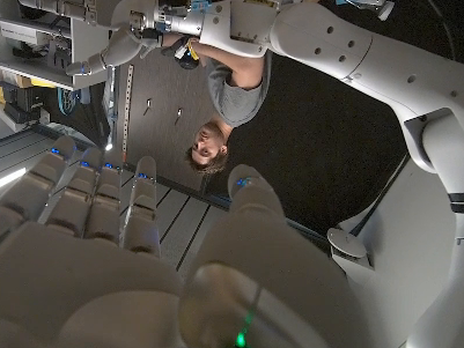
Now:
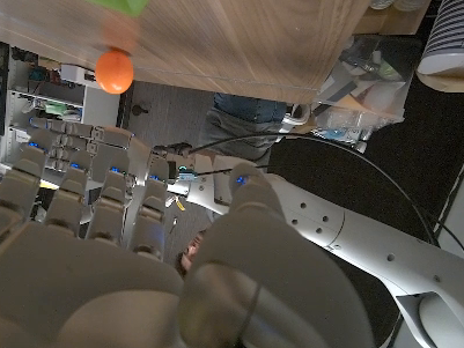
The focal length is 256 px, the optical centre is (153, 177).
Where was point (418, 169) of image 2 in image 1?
[446, 32]
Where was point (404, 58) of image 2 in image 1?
out of view
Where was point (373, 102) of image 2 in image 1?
out of view
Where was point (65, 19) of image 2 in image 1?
out of view
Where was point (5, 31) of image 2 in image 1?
out of view
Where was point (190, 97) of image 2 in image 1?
out of view
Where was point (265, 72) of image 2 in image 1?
out of view
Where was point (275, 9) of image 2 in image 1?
out of view
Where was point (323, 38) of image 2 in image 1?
out of view
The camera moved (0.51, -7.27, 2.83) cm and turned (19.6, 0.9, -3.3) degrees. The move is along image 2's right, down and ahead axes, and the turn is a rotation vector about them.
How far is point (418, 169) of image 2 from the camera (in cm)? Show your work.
In image 1: (446, 32)
Lens distortion: small, but non-square pixels can throw off triangulation
Depth by eye: about 142.6 cm
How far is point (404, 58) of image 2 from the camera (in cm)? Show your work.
In image 1: out of view, so can't triangulate
Depth by eye: about 103.8 cm
